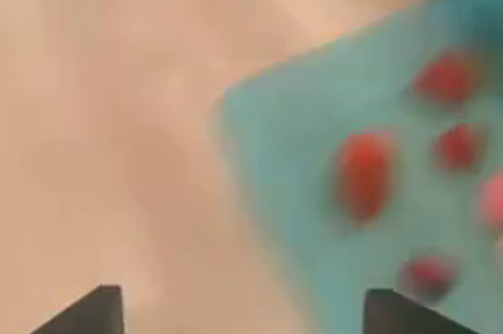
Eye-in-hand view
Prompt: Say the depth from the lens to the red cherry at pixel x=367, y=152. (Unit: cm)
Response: approx. 31.6 centimetres

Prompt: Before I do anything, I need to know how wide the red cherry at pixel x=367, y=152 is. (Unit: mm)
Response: approx. 26 millimetres

